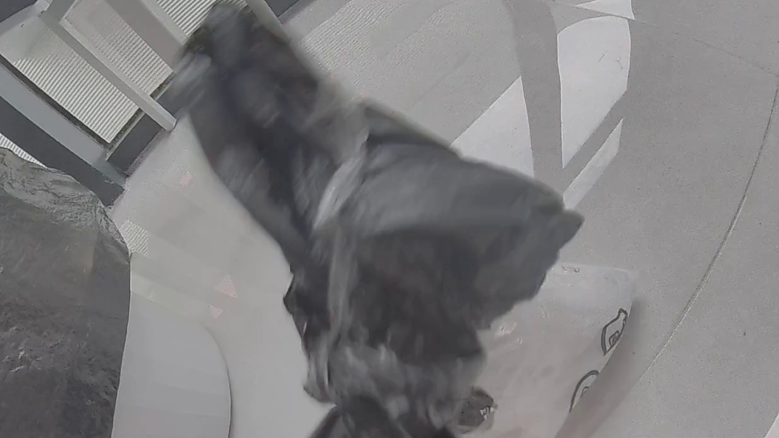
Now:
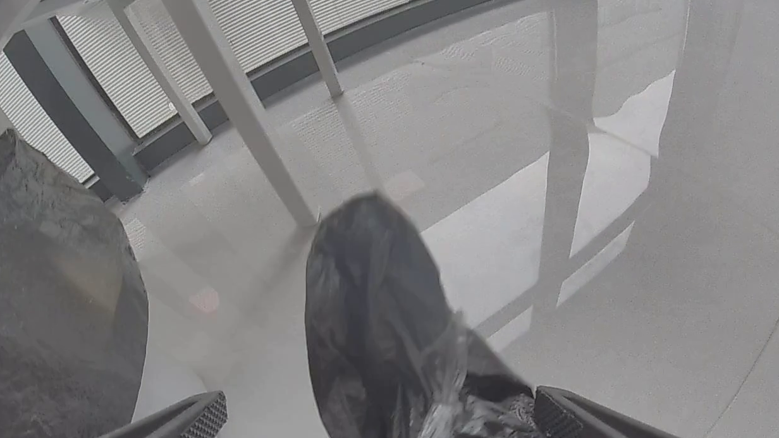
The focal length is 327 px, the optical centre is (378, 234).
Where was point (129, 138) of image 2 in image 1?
[100, 145]
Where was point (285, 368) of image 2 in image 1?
[277, 288]
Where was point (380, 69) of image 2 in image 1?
[324, 8]
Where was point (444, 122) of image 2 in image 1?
[391, 32]
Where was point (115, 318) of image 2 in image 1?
[94, 263]
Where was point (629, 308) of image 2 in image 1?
[605, 137]
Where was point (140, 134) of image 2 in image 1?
[109, 139]
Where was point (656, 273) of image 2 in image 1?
[626, 102]
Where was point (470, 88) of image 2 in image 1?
out of view
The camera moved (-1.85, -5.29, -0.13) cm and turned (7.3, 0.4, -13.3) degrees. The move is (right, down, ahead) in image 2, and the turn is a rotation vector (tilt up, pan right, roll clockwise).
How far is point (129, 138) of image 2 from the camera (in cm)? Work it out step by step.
In image 1: (100, 145)
Lens distortion: too large to triangulate
Depth ≈ 67.0 cm
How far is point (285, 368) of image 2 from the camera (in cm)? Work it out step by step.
In image 1: (277, 288)
Lens distortion: too large to triangulate
Depth ≈ 24.6 cm
